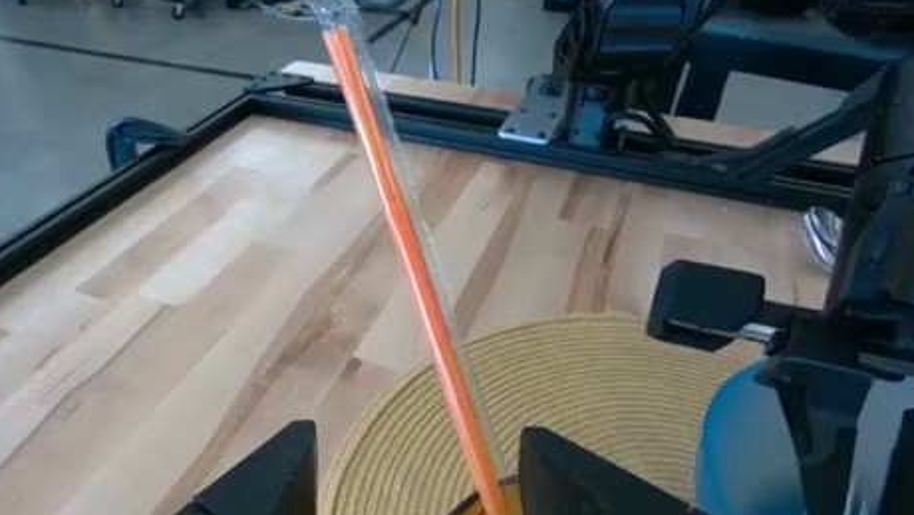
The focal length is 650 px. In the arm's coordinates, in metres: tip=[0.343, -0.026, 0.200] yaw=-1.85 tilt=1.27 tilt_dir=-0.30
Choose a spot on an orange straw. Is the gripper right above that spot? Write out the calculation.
Orange straw: pixel (346, 62)
Where the gripper would land: below the picture
Offset right in the picture: about -0.019 m
Offset up in the picture: about 0.134 m
Picture right, in the arm's axes = (cos(yaw), sin(yaw)) = (cos(-1.85), sin(-1.85)) = (-0.276, -0.961)
Picture up, in the arm's axes = (-sin(yaw), cos(yaw)) = (0.961, -0.276)
Move = offset right * picture right + offset up * picture up = -0.019 * (-0.276, -0.961) + 0.134 * (0.961, -0.276) = (0.134, -0.019) m
Target = tip + move = (0.343, -0.026) + (0.134, -0.019) = (0.477, -0.045) m
Distance to move = sqrt(0.134^2 + (-0.019)^2) = 0.135 m
Lined up (within 0.02 m)? 0.135 >= 0.02, so no
